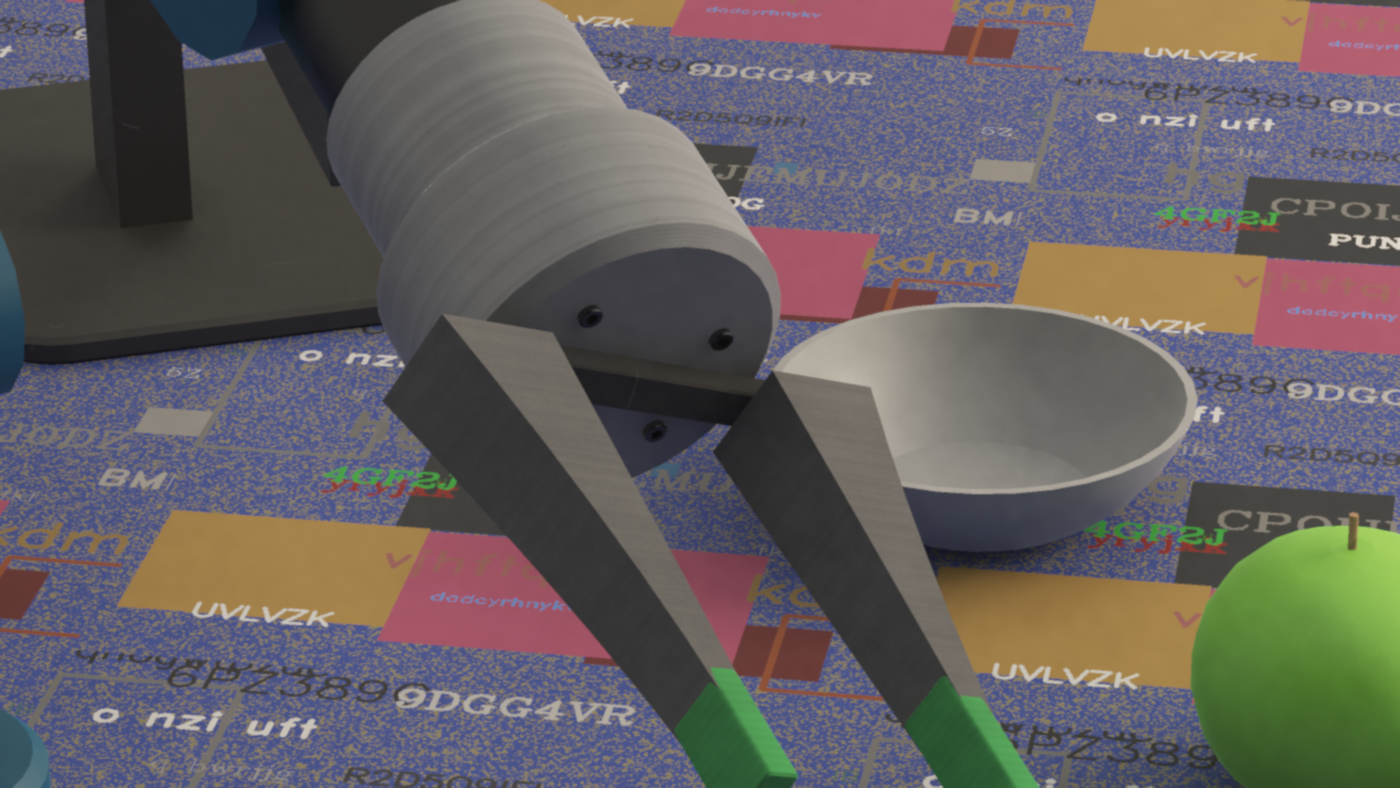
Prompt: how far the surface at 397,115 from the bowl near 1009,415
Response: approximately 0.58 m

Prompt: Tell me by how much the surface at 834,254 is farther from the camera than the surface at 398,728.
Response: approximately 0.29 m

Prompt: Who is nearer to the camera, the surface at 8,590 or the surface at 397,115?
Response: the surface at 397,115

